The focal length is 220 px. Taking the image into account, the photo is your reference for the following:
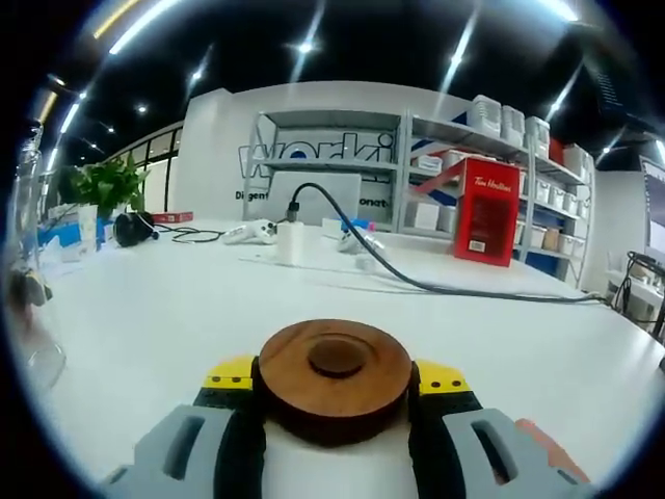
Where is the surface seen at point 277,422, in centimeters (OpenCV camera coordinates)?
(-3.0, 7.6, 7.6)

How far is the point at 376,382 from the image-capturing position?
8.3cm

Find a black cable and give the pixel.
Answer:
[417, 286]

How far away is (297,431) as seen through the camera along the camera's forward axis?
74 millimetres

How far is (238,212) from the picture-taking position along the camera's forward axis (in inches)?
104.16

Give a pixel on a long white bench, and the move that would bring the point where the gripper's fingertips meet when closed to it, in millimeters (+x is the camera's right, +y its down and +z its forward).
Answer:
[208,301], offset (-147, -9, 61)

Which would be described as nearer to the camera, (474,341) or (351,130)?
(474,341)

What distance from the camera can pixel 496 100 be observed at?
5.993ft

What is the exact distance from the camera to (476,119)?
1.708m

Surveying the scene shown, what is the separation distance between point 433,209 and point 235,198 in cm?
239.5

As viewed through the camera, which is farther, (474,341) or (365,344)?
(474,341)

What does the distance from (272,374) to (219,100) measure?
11.301ft

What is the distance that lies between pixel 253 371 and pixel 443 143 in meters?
2.768

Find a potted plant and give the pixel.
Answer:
(104, 185)

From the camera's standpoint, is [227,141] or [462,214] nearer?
[462,214]

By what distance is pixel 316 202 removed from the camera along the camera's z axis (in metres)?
1.005

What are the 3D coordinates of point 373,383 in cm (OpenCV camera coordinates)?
(1.3, 5.4, 8.2)

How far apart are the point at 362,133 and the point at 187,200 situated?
2.511 meters

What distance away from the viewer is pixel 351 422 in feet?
0.214

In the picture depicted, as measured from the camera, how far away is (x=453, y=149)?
2115 millimetres

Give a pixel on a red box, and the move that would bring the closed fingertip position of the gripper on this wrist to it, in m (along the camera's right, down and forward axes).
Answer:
(480, 211), offset (0.330, -0.167, 0.338)
